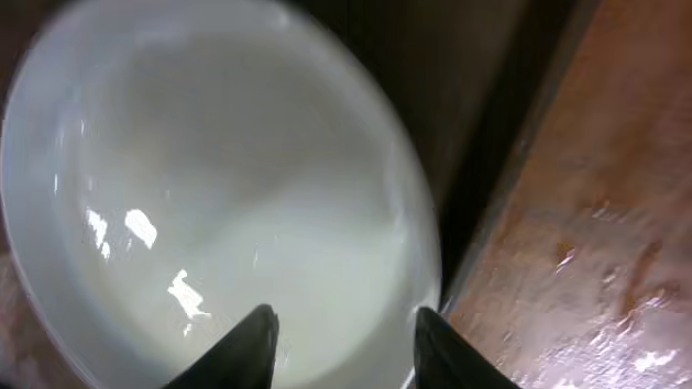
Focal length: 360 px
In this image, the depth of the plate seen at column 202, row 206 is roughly fifteen centimetres.
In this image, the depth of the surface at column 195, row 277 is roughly sixteen centimetres.
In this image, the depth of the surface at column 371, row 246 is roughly thirteen centimetres.
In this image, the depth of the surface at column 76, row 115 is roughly fifteen centimetres.
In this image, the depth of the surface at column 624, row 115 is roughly eleven centimetres.
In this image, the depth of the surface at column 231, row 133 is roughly fourteen centimetres.
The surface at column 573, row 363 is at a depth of thirteen centimetres.
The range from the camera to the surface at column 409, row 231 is thirteen centimetres.
